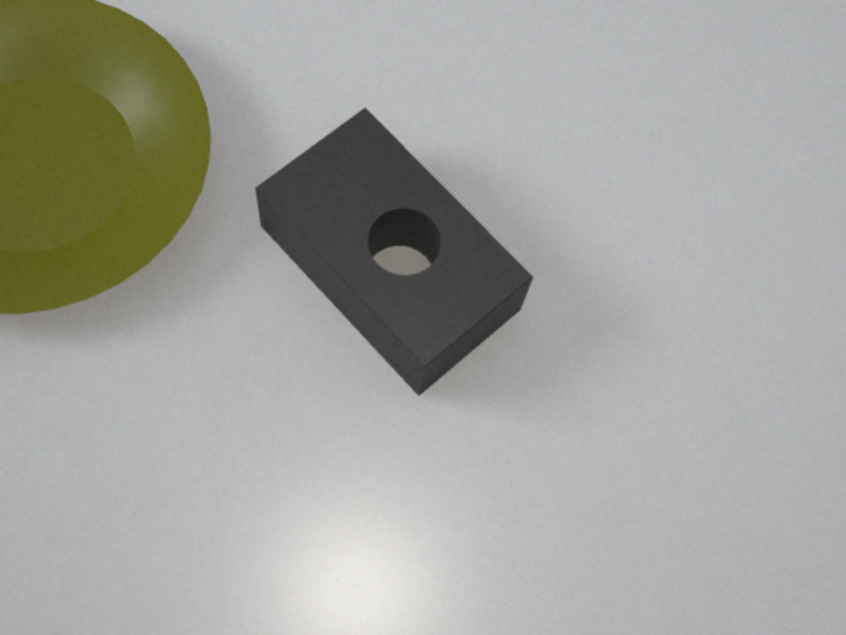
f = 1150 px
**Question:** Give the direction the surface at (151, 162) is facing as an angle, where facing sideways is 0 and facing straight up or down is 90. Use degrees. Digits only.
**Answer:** 61

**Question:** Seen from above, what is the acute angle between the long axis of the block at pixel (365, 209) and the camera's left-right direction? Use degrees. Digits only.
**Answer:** 48

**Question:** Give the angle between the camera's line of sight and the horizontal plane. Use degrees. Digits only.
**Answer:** 68

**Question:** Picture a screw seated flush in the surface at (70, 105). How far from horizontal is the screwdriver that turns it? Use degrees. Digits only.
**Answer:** 90

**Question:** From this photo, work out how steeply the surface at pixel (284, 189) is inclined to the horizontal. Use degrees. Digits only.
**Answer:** 0

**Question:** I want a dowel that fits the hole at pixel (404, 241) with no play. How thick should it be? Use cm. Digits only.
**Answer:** 3

